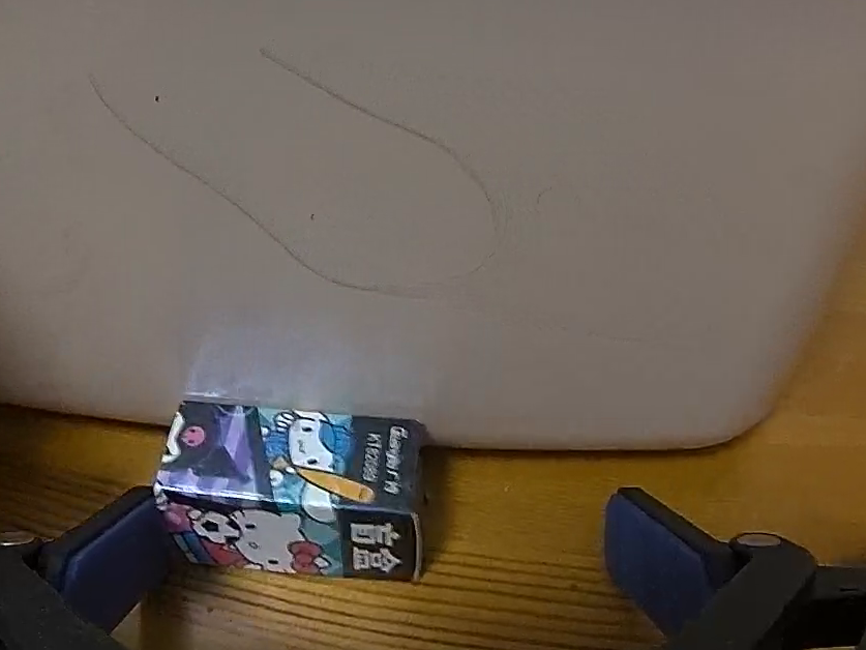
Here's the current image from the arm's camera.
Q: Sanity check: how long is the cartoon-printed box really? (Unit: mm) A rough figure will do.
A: about 45 millimeters
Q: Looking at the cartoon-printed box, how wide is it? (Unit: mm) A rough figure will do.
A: about 32 millimeters
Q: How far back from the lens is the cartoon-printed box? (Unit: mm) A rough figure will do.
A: about 123 millimeters
